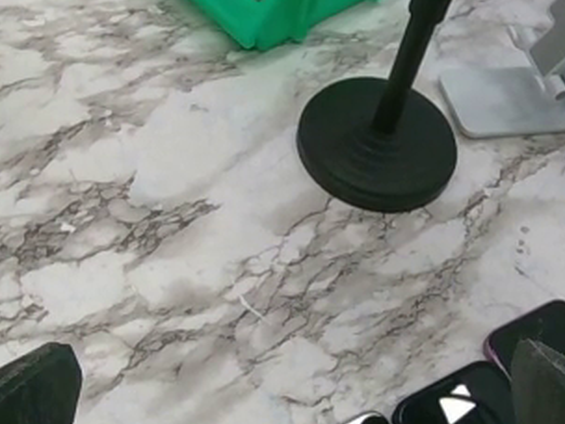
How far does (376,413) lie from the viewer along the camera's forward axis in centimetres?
38.8

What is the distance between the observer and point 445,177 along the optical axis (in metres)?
0.492

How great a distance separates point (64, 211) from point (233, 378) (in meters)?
0.148

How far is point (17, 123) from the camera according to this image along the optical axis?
48.4 centimetres

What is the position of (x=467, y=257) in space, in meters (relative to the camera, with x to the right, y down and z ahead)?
(0.121, 0.030, 0.471)

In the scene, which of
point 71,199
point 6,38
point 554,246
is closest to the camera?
point 71,199

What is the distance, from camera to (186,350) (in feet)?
1.332

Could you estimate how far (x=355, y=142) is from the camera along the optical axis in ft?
1.615

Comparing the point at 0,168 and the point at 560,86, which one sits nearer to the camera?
the point at 0,168

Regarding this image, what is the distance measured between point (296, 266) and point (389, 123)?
119 millimetres

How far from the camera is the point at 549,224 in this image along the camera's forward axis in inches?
19.60

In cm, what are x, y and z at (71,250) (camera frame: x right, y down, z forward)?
(-12.3, 2.3, 43.4)

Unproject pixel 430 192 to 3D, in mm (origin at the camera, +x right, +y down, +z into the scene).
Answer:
(99, -13, 487)

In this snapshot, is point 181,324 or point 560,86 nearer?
point 181,324

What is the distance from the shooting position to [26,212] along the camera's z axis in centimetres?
44.5

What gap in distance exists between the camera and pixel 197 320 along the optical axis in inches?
16.45

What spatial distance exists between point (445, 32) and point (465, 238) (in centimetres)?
20.5

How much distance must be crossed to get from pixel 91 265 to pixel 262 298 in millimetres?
101

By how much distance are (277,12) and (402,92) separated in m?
0.113

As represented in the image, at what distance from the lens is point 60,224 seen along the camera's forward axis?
444 millimetres

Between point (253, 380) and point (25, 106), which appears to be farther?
point (25, 106)

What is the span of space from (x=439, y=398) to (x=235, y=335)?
0.121 meters

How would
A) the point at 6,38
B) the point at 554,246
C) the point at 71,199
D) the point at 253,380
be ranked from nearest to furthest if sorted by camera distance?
the point at 253,380
the point at 71,199
the point at 554,246
the point at 6,38
